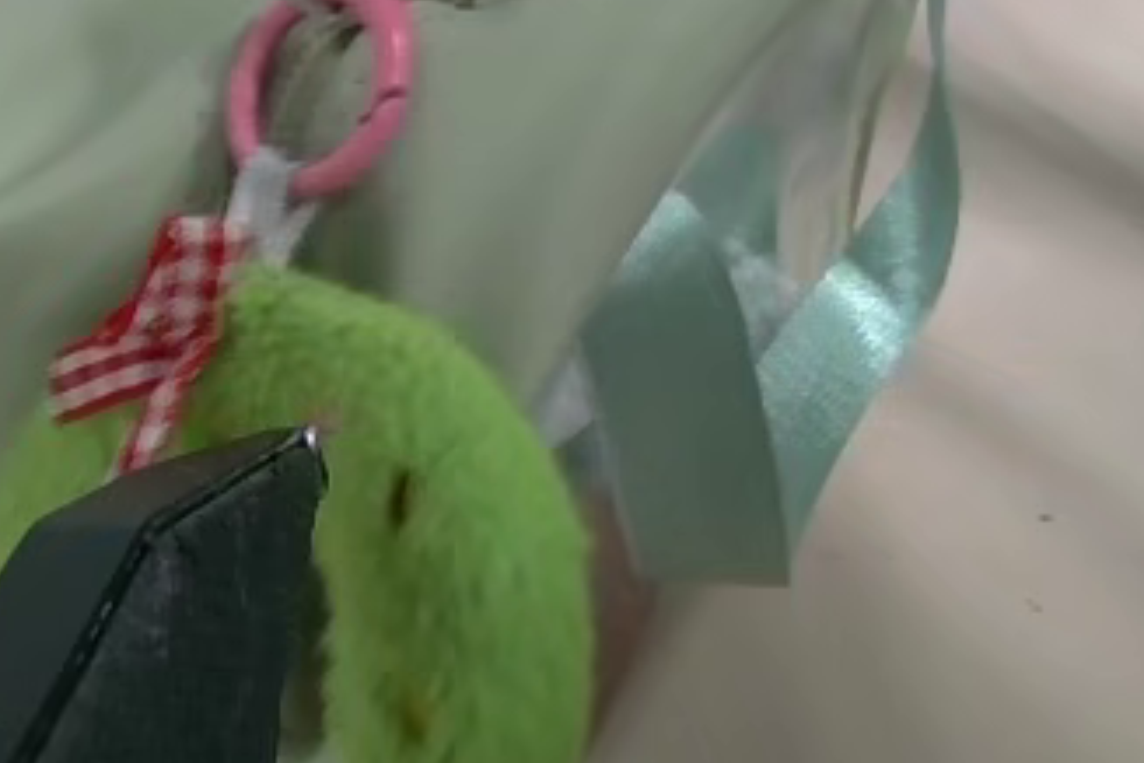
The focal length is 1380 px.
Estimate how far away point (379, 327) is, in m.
0.126
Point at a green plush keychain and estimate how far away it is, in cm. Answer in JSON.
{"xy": [449, 540], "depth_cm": 11.8}
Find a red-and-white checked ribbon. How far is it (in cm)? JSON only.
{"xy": [155, 341], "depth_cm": 13.0}
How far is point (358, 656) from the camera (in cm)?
11.9
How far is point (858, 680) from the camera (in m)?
0.280
